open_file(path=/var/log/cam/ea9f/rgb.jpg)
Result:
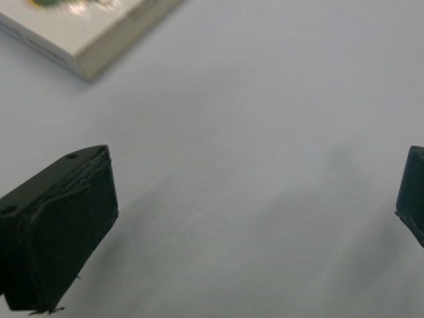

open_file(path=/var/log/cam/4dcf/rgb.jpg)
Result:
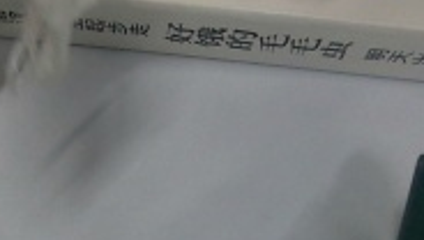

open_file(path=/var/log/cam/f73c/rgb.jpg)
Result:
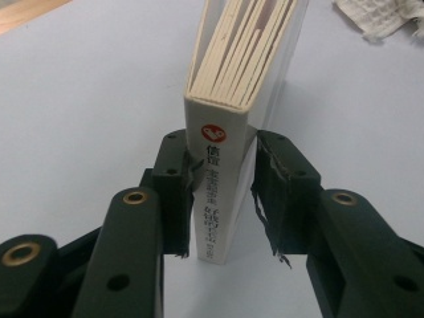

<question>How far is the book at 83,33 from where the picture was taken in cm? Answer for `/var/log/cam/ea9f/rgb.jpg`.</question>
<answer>About 14.3 cm</answer>
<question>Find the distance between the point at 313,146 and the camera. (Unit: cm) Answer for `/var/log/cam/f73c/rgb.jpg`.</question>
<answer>About 22.2 cm</answer>
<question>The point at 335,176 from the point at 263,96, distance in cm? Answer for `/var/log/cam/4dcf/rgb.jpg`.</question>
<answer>About 2.3 cm</answer>
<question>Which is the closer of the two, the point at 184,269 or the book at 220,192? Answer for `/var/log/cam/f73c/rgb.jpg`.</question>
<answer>The book at 220,192</answer>
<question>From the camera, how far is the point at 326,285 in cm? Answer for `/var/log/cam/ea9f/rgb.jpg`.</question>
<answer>About 9.6 cm</answer>
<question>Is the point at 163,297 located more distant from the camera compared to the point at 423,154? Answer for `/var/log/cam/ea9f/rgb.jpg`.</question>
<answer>Yes</answer>
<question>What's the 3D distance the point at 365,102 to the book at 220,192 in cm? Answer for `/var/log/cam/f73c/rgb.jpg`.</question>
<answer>About 20.6 cm</answer>
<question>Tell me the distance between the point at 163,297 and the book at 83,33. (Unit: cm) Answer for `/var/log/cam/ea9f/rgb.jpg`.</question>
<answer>About 12.4 cm</answer>
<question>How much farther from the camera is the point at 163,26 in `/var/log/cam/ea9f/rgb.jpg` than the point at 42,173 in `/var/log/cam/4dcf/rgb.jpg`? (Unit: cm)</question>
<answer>5.0 cm</answer>
